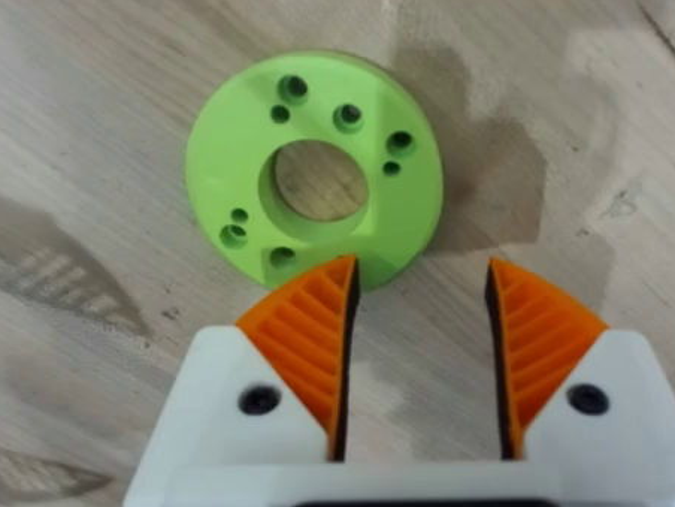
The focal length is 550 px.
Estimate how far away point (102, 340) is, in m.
0.242
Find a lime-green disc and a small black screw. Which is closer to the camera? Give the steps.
Lime-green disc: at (315, 94), depth ≈ 17.2 cm
Small black screw: at (587, 398), depth ≈ 11.8 cm
Compare the depths: 11.8 < 17.2
Answer: small black screw
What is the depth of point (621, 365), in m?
0.124
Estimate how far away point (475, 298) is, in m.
0.231
